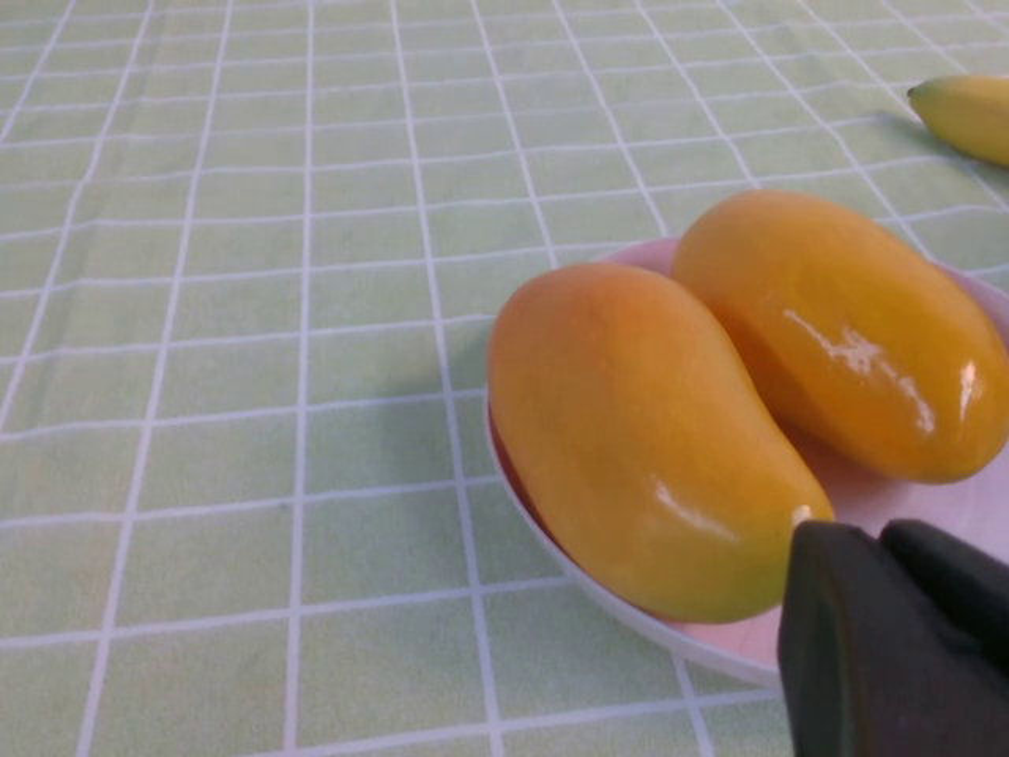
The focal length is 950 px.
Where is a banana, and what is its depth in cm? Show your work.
Location: (962, 106)
Opposite edges: (957, 74), (957, 149)
Apparent size = 149 - 74 = 75 px
True size ≈ 3.3 cm
Distance from the camera = focal length * true size / apparent size = 950 * 3.3 / 75 = 41.8 cm
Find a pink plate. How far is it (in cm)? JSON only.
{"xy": [968, 508], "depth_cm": 27.1}
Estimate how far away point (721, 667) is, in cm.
22.6
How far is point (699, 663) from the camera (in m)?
0.239
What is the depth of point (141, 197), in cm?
40.9
